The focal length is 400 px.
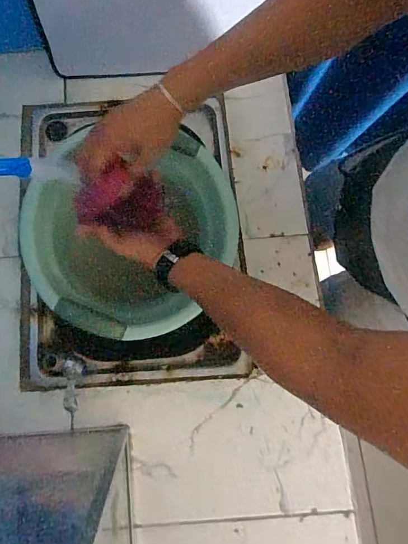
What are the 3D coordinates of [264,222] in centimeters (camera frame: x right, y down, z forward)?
(9.2, -9.6, 67.6)

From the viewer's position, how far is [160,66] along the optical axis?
2.147 ft

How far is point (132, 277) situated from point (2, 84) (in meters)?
0.409

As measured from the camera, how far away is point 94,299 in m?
0.612

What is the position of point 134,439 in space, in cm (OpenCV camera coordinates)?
(-11.2, 23.3, 63.0)

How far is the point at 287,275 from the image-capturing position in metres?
0.664

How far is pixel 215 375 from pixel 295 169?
1.191 ft

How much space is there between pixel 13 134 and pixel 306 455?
0.703m

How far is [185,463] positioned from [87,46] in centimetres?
67.2

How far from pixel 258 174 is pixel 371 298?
260mm

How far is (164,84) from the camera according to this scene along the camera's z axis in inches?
16.93

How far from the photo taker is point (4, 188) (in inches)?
25.18

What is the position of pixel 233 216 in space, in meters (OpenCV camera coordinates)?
(0.041, -0.106, 0.670)

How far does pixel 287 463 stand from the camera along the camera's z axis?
2.121 ft

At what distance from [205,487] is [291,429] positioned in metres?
0.149

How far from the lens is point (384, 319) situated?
640 mm

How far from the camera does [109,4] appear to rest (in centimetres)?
53.2

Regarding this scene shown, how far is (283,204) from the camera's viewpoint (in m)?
0.684
